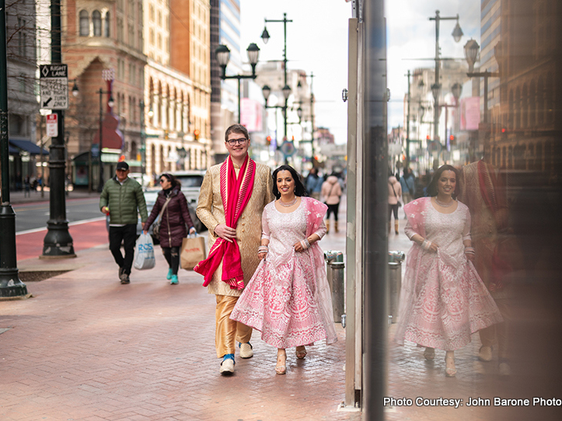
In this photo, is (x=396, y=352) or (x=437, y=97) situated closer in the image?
(x=437, y=97)

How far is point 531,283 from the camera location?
1.67m

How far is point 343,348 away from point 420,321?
419cm

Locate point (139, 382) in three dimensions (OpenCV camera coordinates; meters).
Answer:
(-1.09, 1.33, 5.35)

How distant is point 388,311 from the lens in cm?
257

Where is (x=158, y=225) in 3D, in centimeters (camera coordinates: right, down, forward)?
(-198, 24, 1118)

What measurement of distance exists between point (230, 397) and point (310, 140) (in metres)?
67.6

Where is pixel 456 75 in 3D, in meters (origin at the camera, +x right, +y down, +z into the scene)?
(0.47, -0.36, 1.85)

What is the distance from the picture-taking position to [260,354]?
633 centimetres

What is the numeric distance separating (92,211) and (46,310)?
81.7ft

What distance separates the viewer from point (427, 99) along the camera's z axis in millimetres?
2033

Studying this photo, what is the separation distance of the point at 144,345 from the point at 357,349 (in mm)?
2850

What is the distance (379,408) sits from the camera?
2.41 metres

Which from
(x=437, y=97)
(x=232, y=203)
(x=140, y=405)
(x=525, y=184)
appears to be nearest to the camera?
(x=525, y=184)

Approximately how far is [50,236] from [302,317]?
10084 mm

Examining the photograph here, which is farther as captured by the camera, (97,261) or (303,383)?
(97,261)

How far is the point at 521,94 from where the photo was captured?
1.67 m

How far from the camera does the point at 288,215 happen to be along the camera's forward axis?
5668 millimetres

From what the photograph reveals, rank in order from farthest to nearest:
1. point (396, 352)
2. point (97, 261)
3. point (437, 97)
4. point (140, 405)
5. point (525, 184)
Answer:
point (97, 261), point (140, 405), point (396, 352), point (437, 97), point (525, 184)

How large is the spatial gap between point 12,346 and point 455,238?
5639 mm

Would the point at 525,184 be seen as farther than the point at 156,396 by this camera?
No

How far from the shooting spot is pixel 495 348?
1809mm

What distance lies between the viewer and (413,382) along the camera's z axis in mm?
2273
